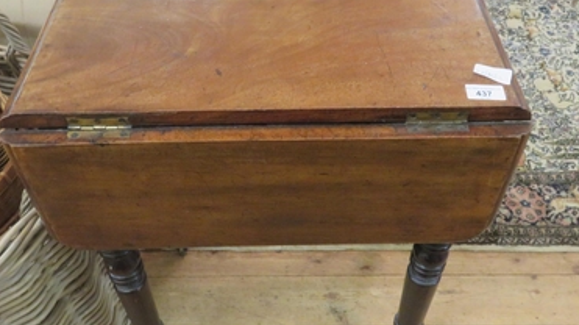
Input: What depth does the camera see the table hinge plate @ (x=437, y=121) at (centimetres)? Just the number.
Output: 77.3
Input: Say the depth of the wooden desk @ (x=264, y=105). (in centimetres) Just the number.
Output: 76.3
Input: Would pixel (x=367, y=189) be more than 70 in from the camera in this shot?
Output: nope
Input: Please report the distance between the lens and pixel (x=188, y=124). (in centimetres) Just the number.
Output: 76.6
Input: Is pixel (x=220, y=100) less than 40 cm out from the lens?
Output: nope
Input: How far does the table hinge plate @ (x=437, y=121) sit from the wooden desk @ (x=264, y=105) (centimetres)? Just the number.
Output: 16.7
